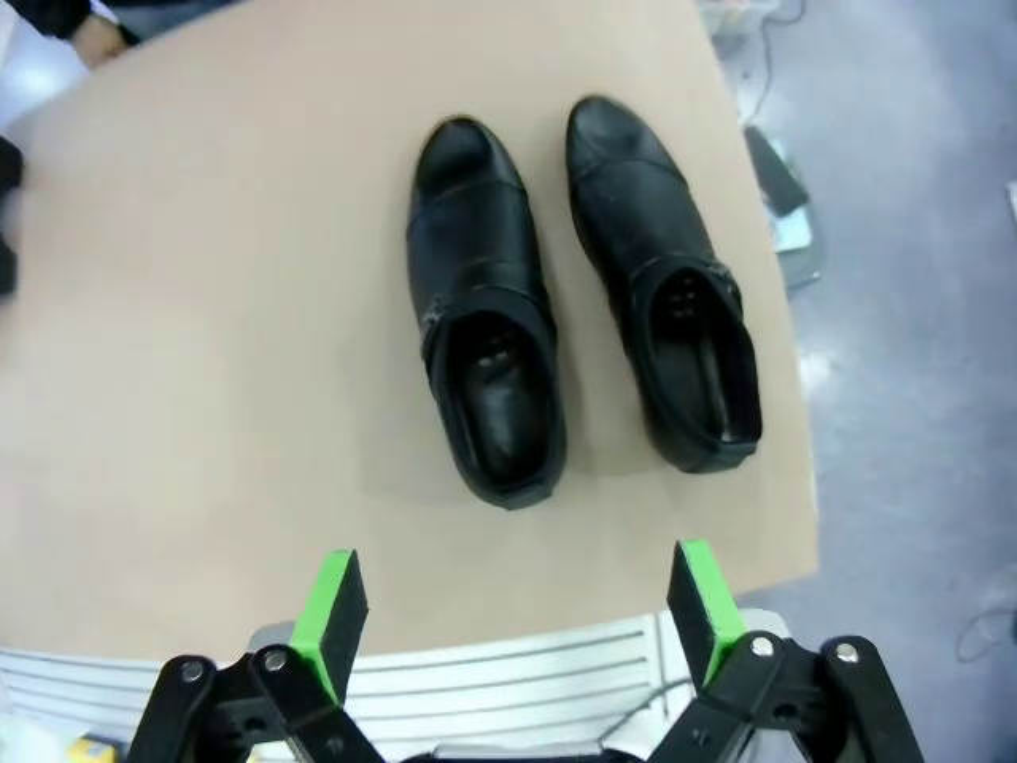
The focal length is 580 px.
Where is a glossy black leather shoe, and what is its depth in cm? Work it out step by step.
Pixel: (676, 301)
Opposite edges: (610, 300), (716, 261)
Size in the image = √((716 − 610)² + (300 − 261)²) = 113 px
Real size ≈ 6.8 cm
Depth = focal length × real size ÷ size in the image = 580 × 6.8 ÷ 113 = 34.9 cm
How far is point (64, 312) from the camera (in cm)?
42.0
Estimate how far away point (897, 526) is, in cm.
129.7
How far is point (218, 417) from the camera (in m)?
0.414
